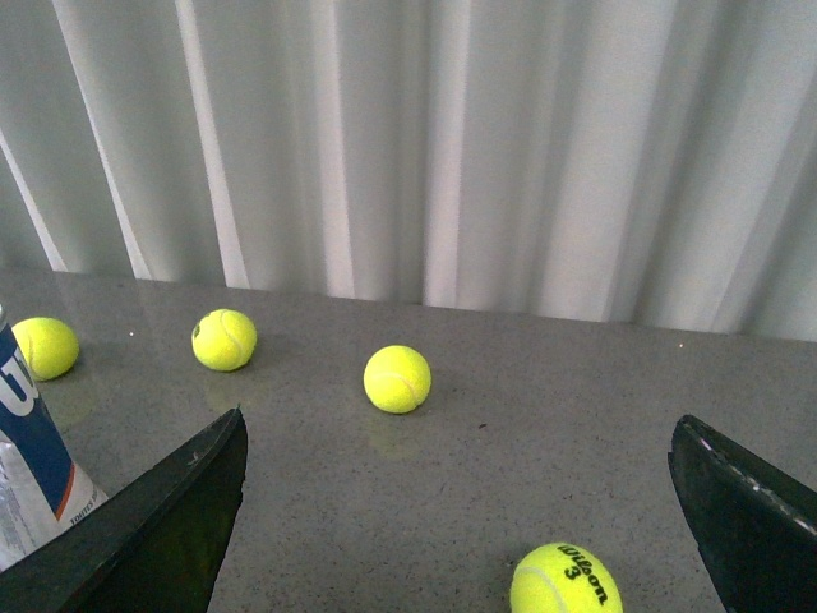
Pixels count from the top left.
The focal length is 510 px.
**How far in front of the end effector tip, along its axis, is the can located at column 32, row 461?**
4.5 in

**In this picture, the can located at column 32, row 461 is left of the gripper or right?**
left

